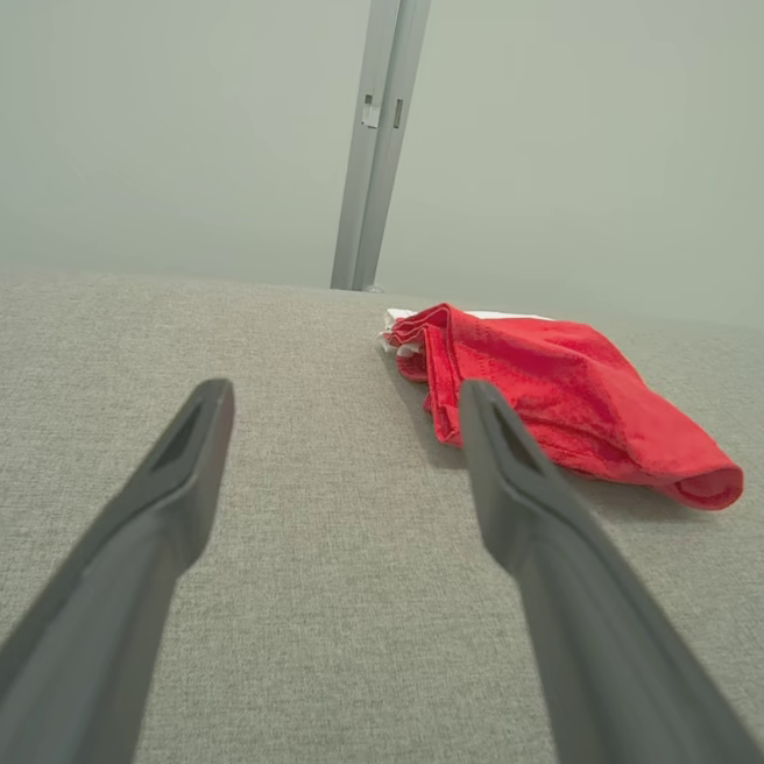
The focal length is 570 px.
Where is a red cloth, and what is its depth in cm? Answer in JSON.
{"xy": [605, 424], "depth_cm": 28.0}
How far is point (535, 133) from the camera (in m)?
0.77
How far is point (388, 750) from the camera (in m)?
0.19
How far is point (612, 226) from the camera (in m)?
0.85
